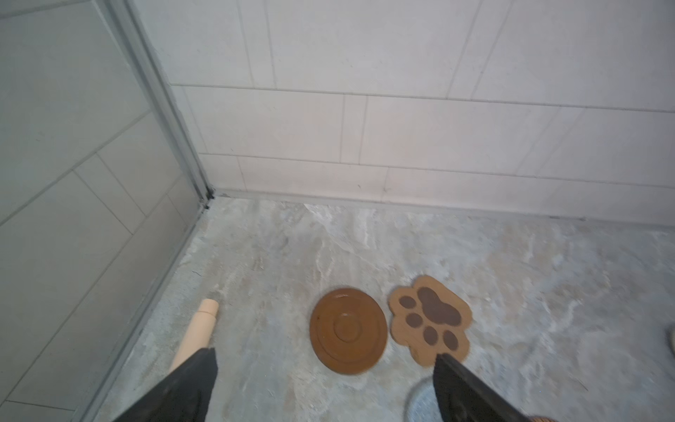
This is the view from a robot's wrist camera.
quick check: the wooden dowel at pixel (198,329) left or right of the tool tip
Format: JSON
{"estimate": "left"}
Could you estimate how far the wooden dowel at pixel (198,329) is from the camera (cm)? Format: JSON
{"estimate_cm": 31.3}
